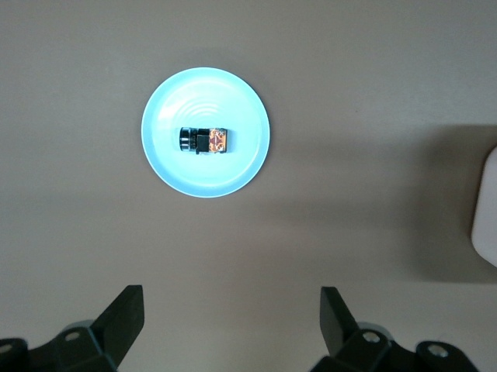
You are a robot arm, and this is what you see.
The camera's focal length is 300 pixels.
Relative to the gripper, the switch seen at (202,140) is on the left.
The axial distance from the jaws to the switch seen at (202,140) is 10.6 in.
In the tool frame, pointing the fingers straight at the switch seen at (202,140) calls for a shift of 2.3 in to the left and 4.2 in up.
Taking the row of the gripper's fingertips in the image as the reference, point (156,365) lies below it.
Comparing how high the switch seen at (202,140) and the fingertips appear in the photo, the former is higher.
